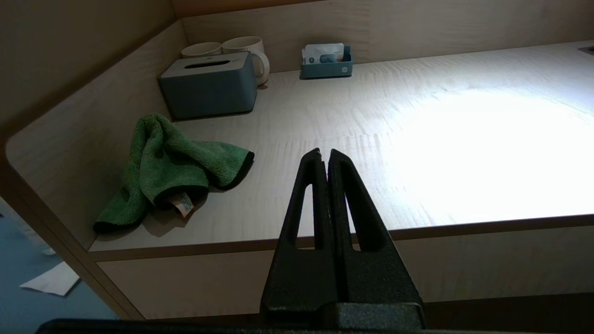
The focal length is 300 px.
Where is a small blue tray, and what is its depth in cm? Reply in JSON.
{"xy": [331, 70], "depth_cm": 67.7}
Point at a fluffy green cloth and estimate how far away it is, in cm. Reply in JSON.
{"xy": [176, 165], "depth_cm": 39.6}
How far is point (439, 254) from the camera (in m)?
0.356
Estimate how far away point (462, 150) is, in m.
0.427
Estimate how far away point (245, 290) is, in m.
0.395
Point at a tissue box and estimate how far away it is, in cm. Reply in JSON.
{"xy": [209, 86], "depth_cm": 54.7}
